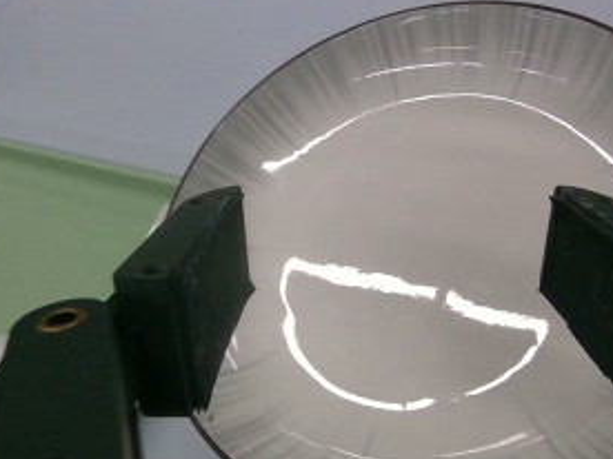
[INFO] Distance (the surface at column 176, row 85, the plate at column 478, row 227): 0.196 meters
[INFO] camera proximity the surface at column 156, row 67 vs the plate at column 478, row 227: The plate at column 478, row 227
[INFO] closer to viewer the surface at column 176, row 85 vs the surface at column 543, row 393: The surface at column 543, row 393
